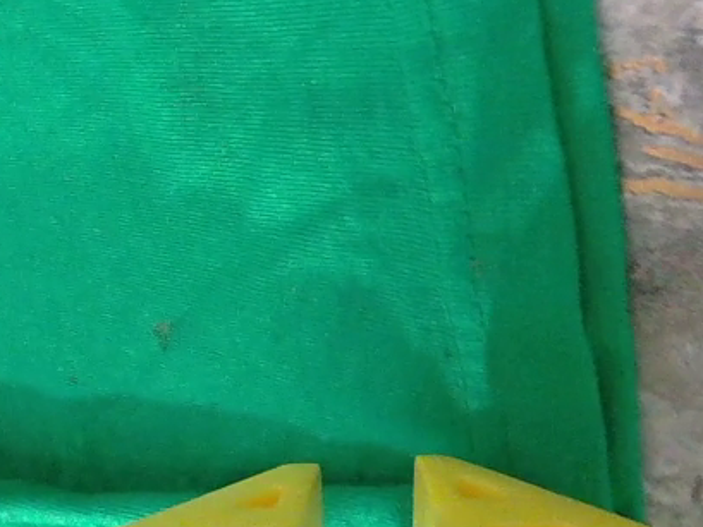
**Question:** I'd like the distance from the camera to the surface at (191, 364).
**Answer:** Approx. 126 millimeters

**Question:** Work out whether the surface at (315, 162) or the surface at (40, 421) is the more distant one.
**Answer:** The surface at (40, 421)

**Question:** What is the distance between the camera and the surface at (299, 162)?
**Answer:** Approx. 103 millimeters

